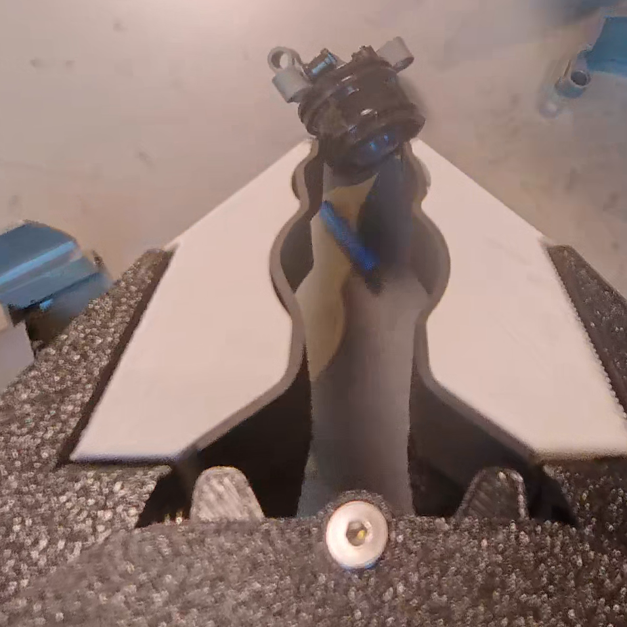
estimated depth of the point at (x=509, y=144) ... 0.154 m
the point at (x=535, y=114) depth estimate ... 0.154 m
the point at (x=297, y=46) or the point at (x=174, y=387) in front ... The point at (x=174, y=387)
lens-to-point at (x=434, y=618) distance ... 0.052 m
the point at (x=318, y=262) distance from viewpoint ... 0.156 m
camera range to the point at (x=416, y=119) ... 0.132 m
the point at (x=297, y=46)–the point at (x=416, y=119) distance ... 0.056 m
